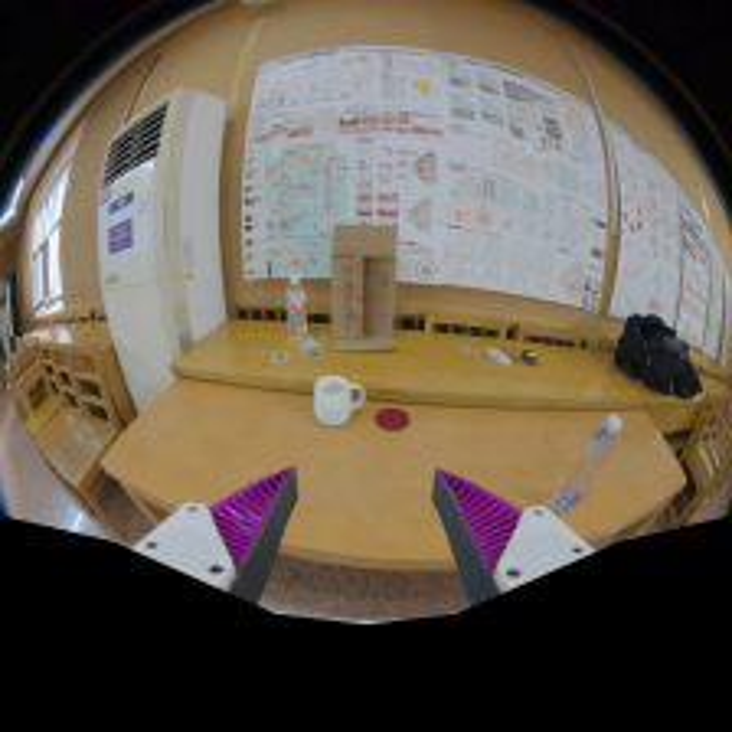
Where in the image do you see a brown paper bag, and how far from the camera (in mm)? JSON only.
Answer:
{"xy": [364, 289], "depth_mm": 984}

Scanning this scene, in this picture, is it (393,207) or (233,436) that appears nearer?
(233,436)

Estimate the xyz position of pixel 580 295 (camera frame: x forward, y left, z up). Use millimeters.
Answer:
(1009, -982, 318)

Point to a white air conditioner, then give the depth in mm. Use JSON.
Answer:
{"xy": [145, 230], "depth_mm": 674}

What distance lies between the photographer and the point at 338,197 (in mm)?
974

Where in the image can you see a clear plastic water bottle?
(589, 462)

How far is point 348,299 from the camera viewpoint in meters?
0.948

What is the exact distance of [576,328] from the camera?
1090 mm

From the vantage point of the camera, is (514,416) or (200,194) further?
(200,194)

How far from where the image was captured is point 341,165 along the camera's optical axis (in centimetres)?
90.6

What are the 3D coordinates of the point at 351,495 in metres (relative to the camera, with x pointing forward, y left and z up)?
(0.508, 0.029, -0.248)

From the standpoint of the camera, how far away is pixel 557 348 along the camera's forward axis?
1.073m

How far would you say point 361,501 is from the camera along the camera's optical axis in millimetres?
496

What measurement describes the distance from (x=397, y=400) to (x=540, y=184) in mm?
1052

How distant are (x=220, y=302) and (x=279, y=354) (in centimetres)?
49.3

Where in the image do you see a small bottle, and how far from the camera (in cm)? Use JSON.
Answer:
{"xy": [299, 315], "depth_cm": 97.9}

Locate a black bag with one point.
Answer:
(655, 354)

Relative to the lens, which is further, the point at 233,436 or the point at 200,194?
the point at 200,194

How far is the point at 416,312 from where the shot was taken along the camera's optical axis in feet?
3.819

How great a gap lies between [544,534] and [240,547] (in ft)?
0.353

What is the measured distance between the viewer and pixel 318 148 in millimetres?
875

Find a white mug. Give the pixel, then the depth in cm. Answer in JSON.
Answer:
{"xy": [338, 400], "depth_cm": 64.1}

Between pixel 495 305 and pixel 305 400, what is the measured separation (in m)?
0.859
